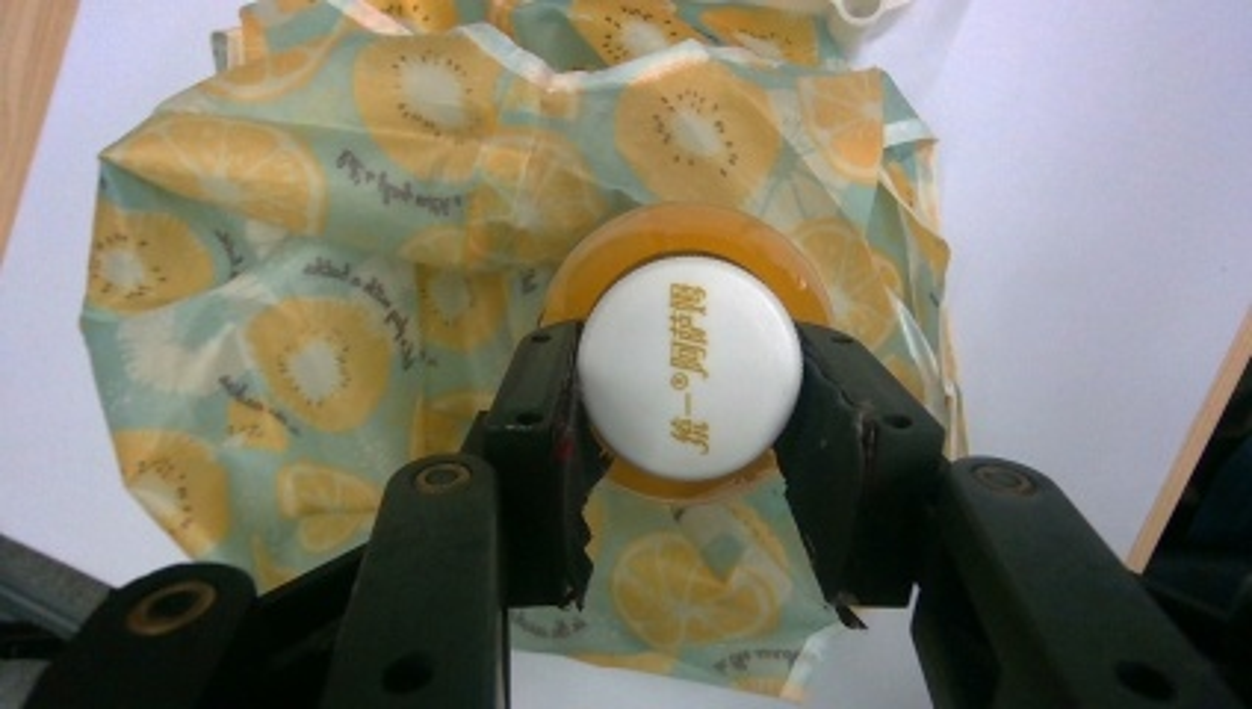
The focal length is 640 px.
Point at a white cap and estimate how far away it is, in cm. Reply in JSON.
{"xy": [689, 350], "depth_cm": 9.0}
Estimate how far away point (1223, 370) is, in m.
0.24
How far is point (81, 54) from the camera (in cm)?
28.7
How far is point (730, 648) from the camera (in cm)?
20.9
